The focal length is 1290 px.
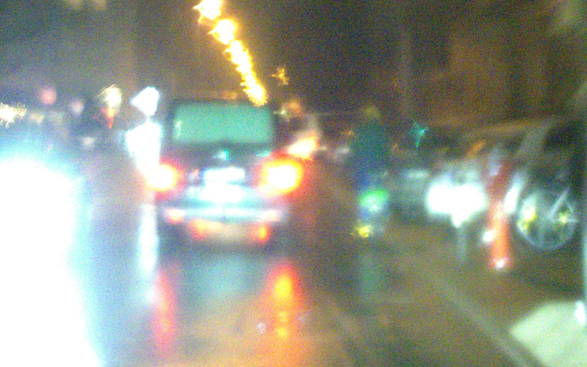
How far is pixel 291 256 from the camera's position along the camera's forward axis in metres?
16.9

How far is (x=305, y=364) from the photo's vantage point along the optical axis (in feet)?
25.6

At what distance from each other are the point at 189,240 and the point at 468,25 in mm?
32599

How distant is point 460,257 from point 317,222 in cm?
334

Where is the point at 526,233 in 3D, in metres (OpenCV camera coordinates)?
(2.63, 0.56, 14.63)

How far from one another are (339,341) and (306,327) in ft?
1.69

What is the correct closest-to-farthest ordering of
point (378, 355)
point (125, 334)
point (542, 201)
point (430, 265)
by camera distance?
point (378, 355) → point (125, 334) → point (430, 265) → point (542, 201)

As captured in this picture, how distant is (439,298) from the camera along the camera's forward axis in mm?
10667

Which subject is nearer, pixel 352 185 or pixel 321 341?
pixel 321 341

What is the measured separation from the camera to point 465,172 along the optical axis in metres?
16.7

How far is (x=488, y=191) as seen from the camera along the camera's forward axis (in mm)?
13719

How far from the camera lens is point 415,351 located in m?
8.23

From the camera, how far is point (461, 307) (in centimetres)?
990

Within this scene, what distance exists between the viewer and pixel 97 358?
8.00 m

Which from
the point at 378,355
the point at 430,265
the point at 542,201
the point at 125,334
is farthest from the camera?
the point at 542,201

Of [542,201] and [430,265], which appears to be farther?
[542,201]

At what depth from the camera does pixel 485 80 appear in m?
48.9

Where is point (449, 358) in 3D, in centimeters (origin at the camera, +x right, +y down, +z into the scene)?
(98, 109, 814)

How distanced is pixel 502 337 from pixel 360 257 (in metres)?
8.09

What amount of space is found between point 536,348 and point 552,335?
0.46 meters

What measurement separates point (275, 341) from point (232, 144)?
8219mm

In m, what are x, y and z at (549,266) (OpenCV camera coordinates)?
(2.47, 0.79, 12.50)

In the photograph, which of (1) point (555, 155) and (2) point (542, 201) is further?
(1) point (555, 155)
